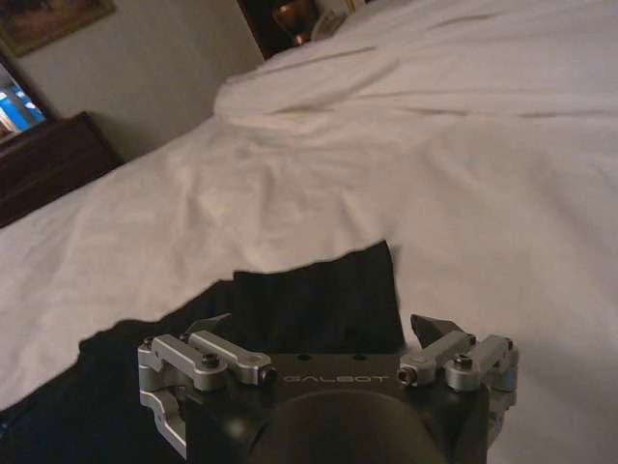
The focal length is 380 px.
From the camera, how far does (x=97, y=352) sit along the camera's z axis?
1.336 ft

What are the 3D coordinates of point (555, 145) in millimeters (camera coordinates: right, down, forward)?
(232, -83, 347)

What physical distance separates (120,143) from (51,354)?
3.07m

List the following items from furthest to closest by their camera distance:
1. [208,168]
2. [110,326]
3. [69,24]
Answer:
[69,24]
[208,168]
[110,326]

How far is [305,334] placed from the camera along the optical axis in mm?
304

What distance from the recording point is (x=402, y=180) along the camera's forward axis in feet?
1.38

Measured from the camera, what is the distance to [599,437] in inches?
6.99

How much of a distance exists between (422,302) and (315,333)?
86mm

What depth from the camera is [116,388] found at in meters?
0.34

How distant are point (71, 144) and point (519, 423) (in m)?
3.00

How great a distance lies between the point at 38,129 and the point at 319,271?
129.84 inches

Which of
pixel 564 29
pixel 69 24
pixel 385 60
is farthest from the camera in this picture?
pixel 69 24

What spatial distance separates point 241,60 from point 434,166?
3.38 m

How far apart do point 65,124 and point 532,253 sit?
2.96 metres

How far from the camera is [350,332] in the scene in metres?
0.29

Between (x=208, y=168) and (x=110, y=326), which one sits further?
(x=208, y=168)

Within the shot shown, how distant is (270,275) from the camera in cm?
38.2

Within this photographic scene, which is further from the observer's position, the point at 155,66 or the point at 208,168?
the point at 155,66

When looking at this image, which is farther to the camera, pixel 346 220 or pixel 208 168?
pixel 208 168

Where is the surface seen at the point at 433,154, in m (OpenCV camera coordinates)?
(0.146, -0.092, 0.431)

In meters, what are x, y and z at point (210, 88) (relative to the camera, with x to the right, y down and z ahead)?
(-0.832, -1.287, 3.311)

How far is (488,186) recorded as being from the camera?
34.6 cm

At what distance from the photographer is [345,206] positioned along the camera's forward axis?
431 millimetres
